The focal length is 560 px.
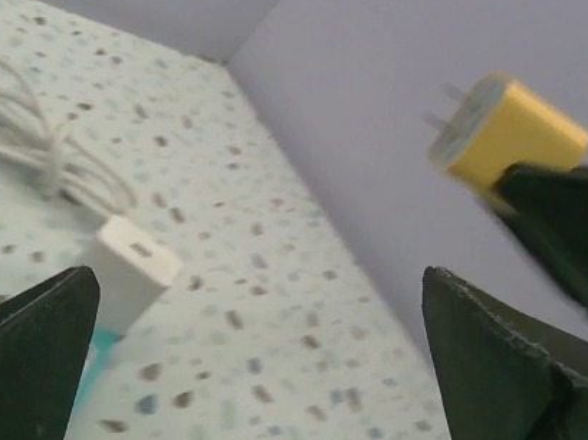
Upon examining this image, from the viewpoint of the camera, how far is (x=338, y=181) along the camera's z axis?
82.8 centimetres

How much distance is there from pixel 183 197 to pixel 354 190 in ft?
1.021

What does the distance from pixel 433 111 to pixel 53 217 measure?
1.686 feet

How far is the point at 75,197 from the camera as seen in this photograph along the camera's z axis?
426 millimetres

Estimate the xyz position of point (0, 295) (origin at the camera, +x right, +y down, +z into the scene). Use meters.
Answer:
(-0.188, 0.048, 0.358)

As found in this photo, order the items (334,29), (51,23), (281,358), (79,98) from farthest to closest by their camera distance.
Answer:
(334,29) > (51,23) > (79,98) > (281,358)

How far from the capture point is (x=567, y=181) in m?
0.204

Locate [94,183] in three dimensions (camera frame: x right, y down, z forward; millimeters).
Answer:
(-160, -30, 446)

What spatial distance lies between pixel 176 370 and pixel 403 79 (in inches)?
20.78

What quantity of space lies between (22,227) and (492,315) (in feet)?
1.243

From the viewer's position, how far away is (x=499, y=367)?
0.328 feet

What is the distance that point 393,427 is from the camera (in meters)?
0.570

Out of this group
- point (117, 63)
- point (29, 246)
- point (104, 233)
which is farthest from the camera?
point (117, 63)

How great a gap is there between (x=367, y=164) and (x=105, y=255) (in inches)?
20.85

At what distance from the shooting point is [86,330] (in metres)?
0.142

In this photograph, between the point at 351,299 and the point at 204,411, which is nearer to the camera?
the point at 204,411

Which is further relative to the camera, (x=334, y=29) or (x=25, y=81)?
(x=334, y=29)

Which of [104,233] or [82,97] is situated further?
[82,97]

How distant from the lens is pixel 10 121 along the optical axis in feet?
1.328

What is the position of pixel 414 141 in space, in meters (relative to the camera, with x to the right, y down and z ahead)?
(0.166, -0.108, 0.766)

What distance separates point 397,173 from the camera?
0.778 metres

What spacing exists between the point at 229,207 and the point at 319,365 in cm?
19.8

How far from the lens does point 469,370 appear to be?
11.6 centimetres
